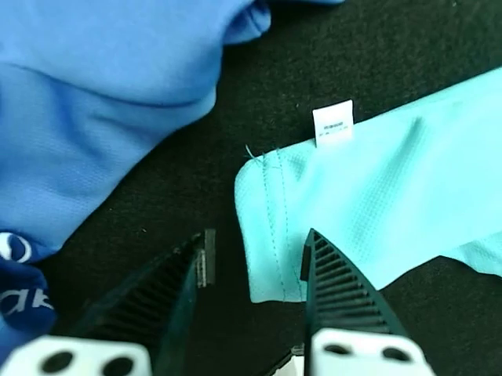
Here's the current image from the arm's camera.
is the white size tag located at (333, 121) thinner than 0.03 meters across Yes
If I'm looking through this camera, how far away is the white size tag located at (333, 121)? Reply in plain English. The camera sees the white size tag located at (333, 121) at a depth of 0.153 meters.
